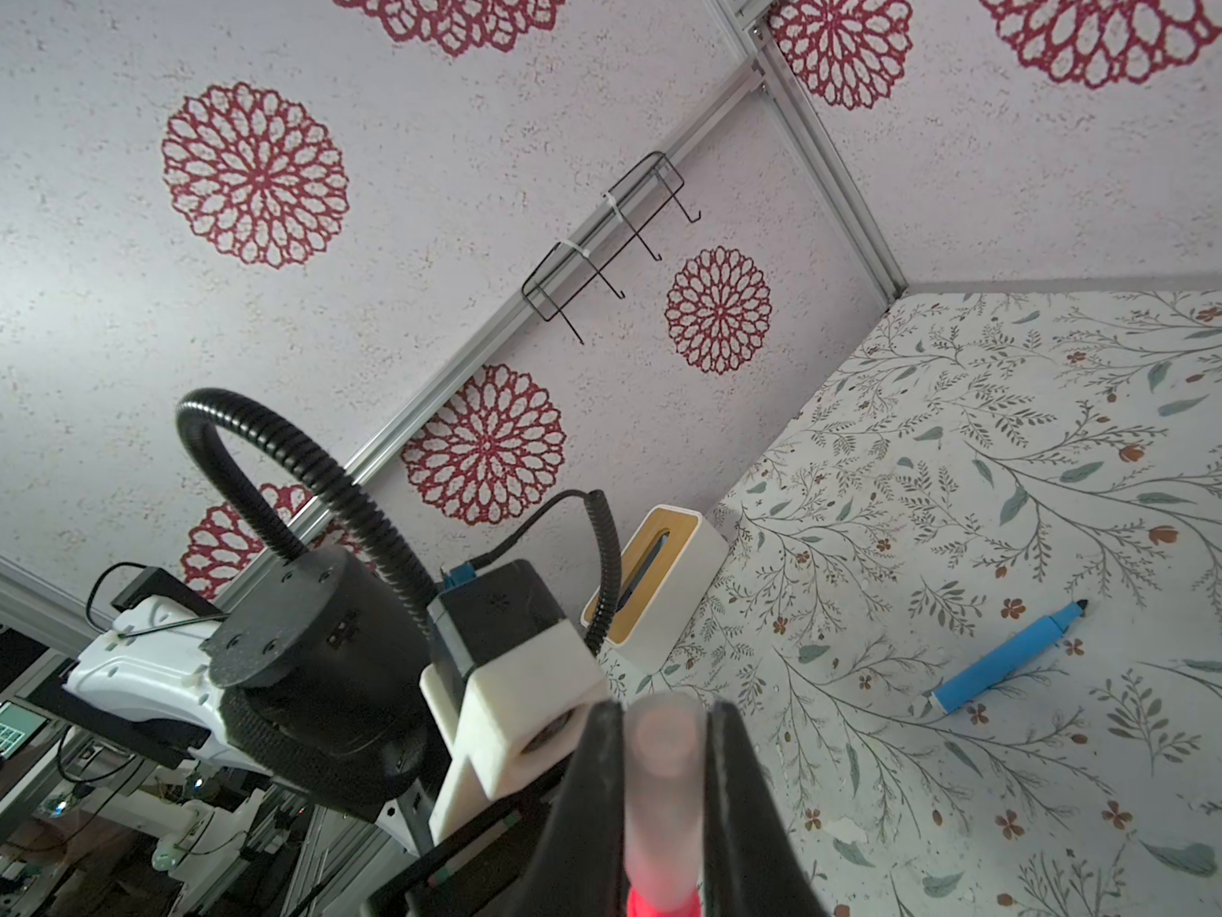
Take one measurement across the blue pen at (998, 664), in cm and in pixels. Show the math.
True span ≈ 11.7 cm
Endpoints: (940, 704), (1087, 605)
Apparent span = √((1087 − 940)² + (704 − 605)²) = 177 px
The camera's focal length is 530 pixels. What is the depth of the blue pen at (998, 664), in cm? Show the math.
Depth = focal length × true span / apparent span = 530 × 11.7 / 177 = 35.0 cm
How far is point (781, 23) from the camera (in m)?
0.658
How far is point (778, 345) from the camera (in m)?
0.815
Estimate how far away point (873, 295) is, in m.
0.856
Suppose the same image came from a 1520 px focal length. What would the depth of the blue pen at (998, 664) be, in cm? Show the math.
Depth = focal length × true span / apparent span = 1520 × 11.7 / 177 = 100.5 cm
